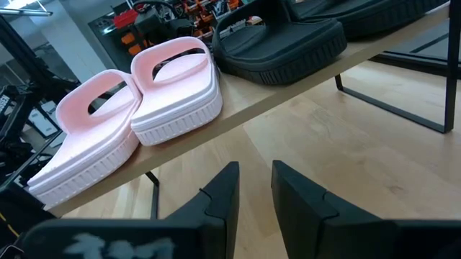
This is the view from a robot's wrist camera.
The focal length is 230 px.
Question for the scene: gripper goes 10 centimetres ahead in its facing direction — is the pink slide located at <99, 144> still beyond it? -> No.
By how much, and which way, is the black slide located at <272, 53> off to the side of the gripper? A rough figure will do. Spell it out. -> Right two centimetres.
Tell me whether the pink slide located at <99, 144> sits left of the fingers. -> Yes.
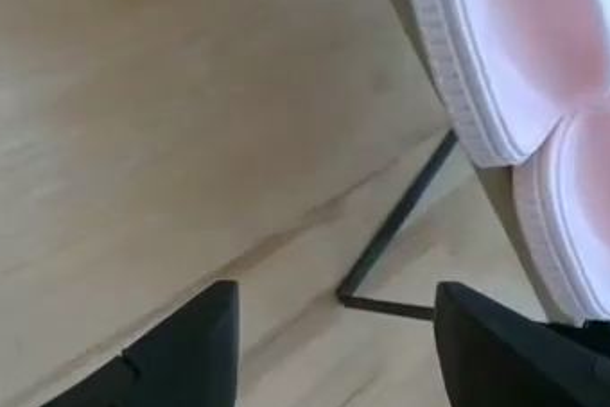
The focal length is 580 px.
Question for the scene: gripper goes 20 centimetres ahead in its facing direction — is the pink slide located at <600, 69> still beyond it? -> No.
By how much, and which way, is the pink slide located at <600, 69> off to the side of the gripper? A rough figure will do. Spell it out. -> Right nine centimetres.
